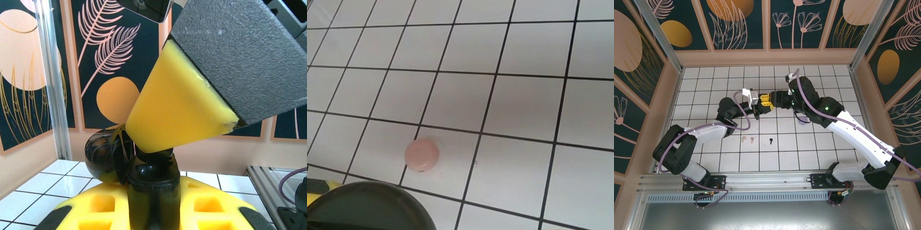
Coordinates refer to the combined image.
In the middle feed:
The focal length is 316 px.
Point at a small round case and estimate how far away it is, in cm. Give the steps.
Position in the image: (421, 153)
Endpoints: (404, 157), (439, 152)
Size in pixels = √((439 - 404)² + (157 - 152)²) = 35 px
True size ≈ 5.1 cm
Depth = focal length · true size / size in pixels = 316 · 5.1 / 35 = 46.0 cm
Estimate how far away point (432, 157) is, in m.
0.450
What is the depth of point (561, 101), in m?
0.426
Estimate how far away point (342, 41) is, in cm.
65.5
